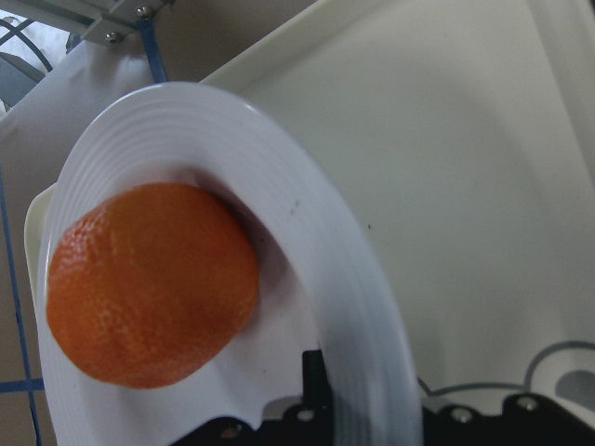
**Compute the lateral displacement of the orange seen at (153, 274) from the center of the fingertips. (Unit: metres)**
0.060 metres left.

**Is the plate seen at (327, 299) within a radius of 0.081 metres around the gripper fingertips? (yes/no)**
yes

